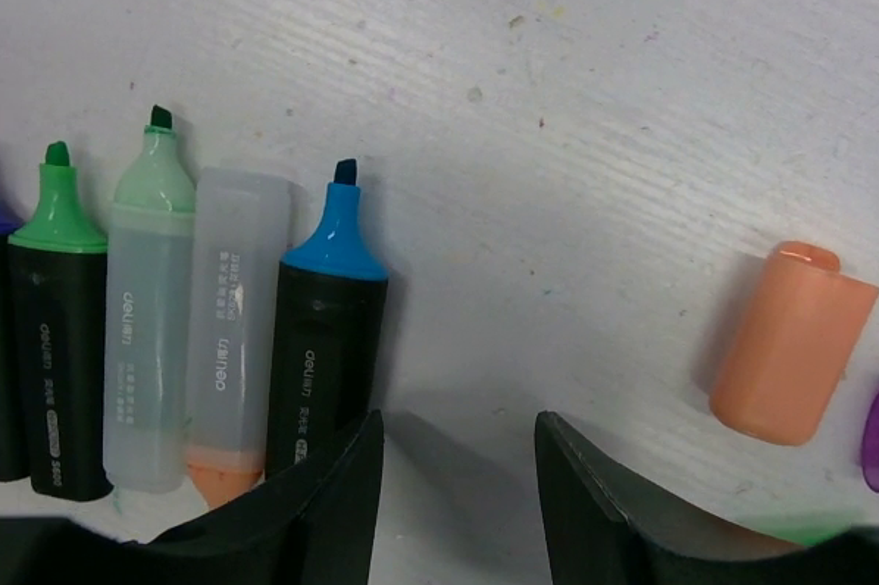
### Lateral offset, tool tip to the orange cap at (806, 318)?
A) 7.4 cm right B) 7.4 cm left
A

### Say the depth of the orange cap at (806, 318).
A) 43.2 cm B) 6.5 cm C) 23.0 cm D) 12.2 cm
D

